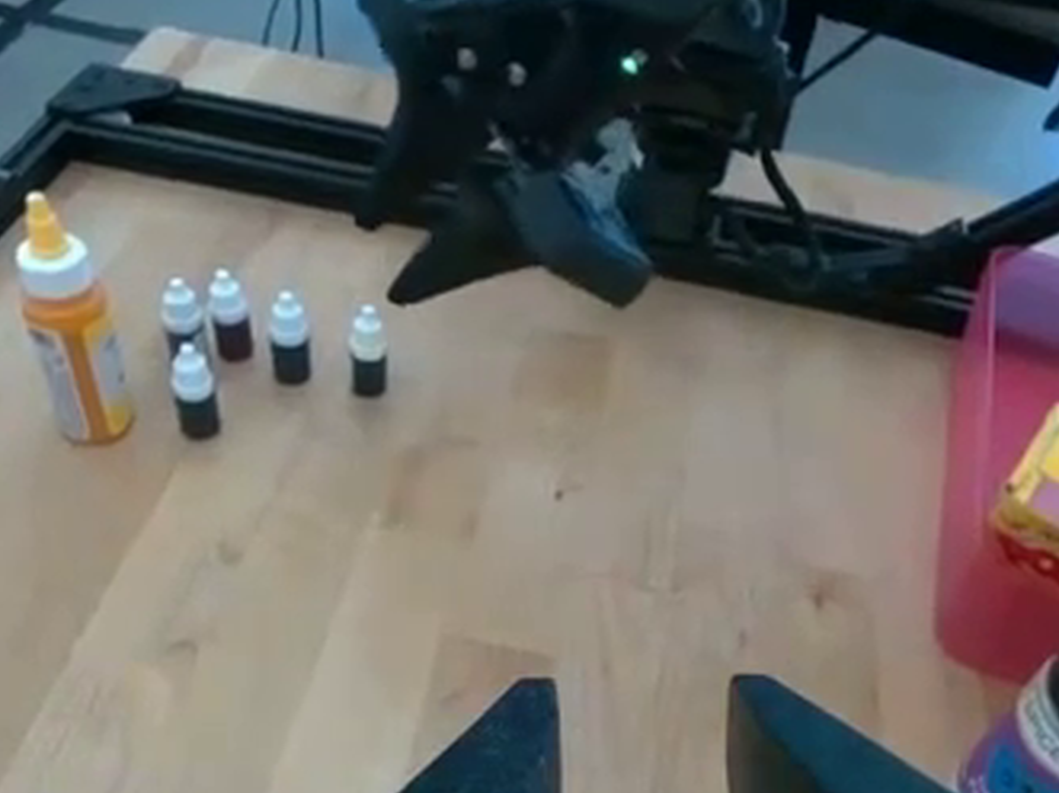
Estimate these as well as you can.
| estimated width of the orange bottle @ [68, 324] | 1.3 in |
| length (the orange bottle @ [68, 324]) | 4.6 in |
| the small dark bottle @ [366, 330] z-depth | 19.8 in |
